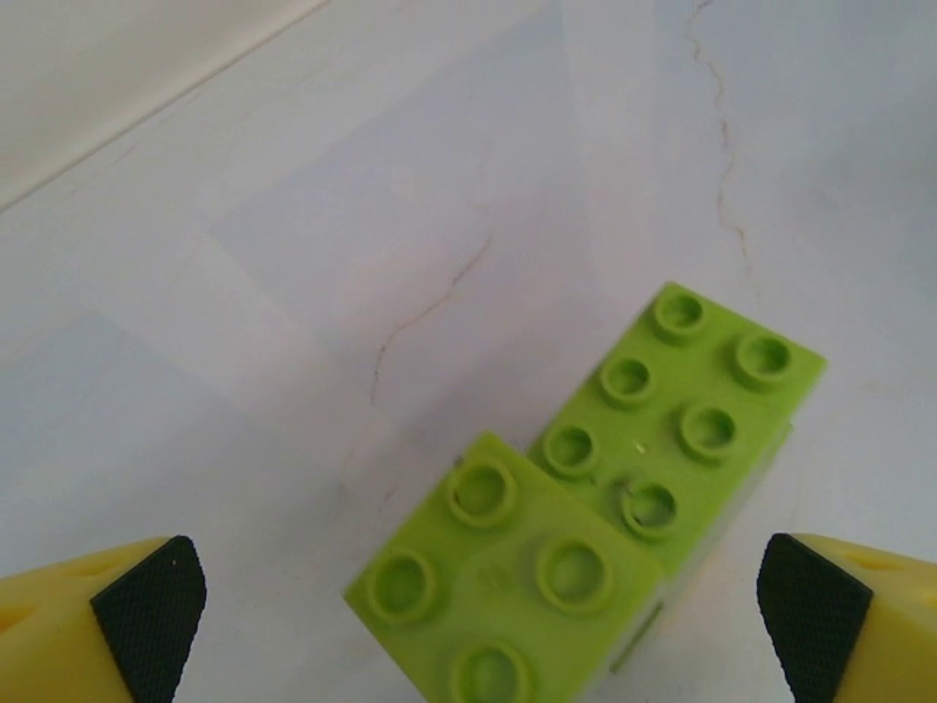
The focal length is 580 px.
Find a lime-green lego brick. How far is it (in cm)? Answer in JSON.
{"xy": [505, 592], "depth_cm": 7.8}
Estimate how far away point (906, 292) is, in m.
0.205
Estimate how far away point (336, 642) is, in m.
0.196
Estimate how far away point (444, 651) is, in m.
0.077
